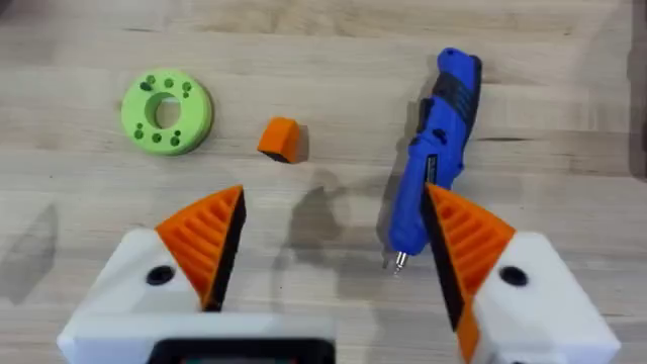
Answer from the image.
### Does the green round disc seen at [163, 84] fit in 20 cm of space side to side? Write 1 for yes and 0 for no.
1

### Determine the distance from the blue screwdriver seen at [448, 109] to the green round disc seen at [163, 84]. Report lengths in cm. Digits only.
28.5

